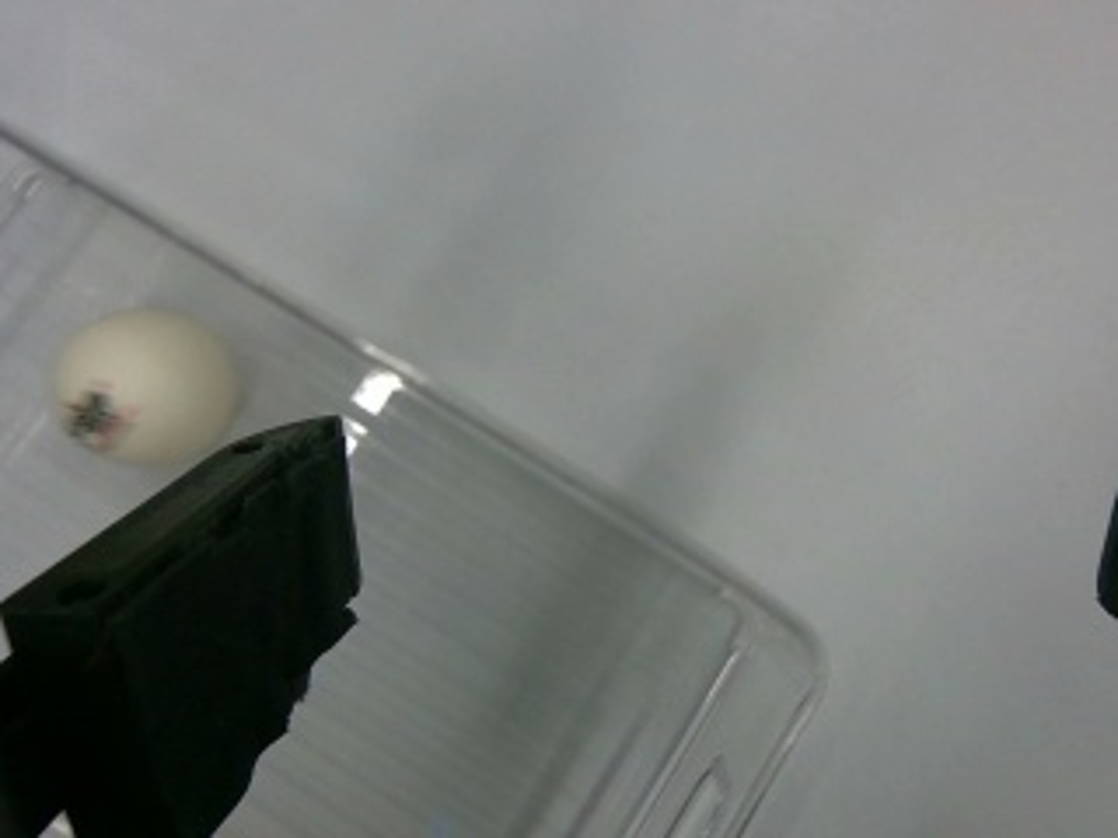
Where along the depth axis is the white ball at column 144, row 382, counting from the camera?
8.5 in.
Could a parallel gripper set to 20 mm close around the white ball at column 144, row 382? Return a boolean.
False
